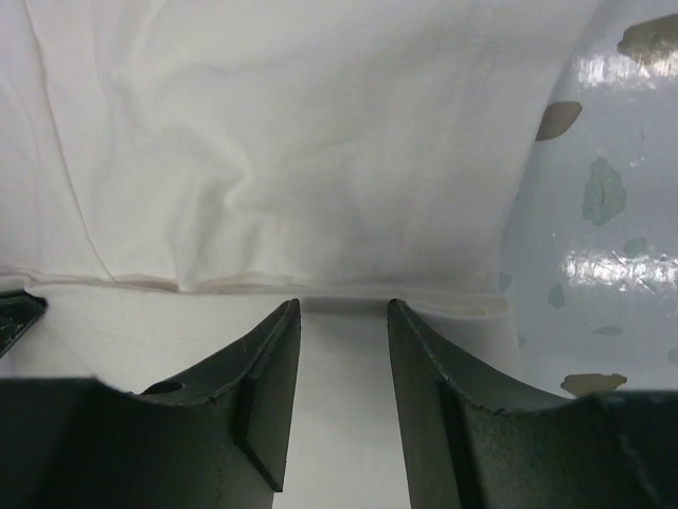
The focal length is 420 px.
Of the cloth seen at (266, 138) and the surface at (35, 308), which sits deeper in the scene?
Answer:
The surface at (35, 308)
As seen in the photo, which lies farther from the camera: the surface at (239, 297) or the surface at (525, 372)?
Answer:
The surface at (239, 297)
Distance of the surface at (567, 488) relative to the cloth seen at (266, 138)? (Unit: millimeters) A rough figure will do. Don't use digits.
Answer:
One hundred thirty-four millimetres
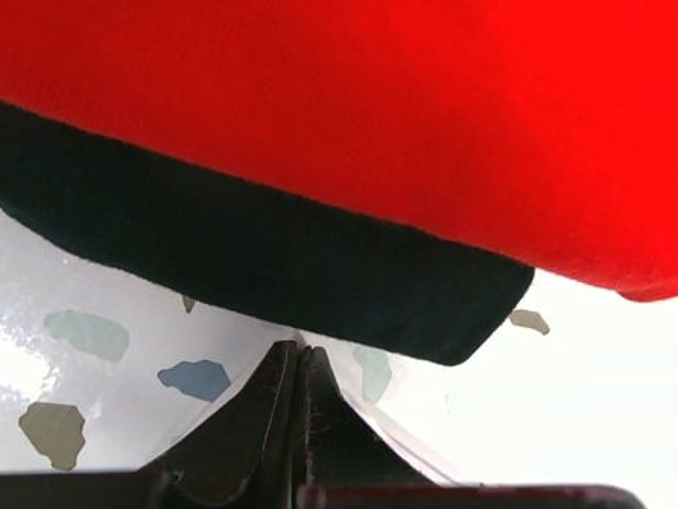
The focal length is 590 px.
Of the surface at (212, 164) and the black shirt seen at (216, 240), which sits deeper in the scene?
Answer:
The black shirt seen at (216, 240)
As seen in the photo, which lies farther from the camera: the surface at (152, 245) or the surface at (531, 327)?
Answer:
The surface at (531, 327)
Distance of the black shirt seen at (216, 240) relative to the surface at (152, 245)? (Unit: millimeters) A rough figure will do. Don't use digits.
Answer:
Eleven millimetres
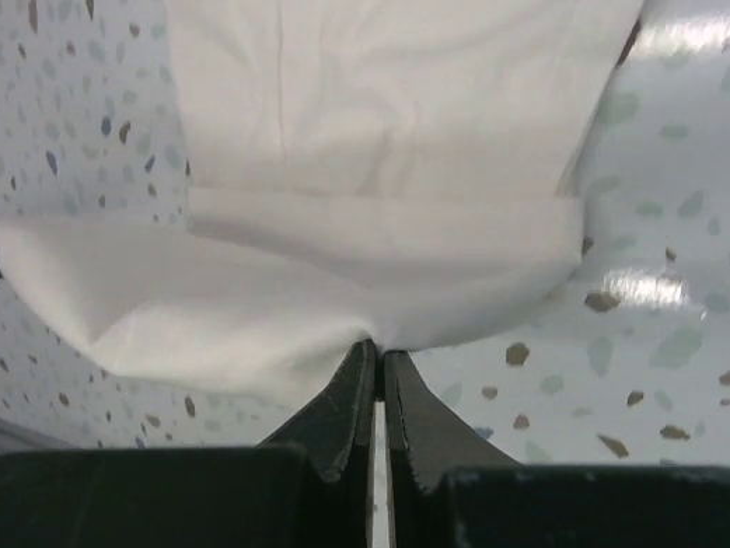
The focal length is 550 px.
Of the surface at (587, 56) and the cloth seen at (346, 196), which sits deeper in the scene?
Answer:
The cloth seen at (346, 196)
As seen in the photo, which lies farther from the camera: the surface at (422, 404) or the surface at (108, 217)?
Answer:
The surface at (108, 217)
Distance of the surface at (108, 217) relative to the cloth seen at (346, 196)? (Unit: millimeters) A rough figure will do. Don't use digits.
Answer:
Two hundred forty-four millimetres
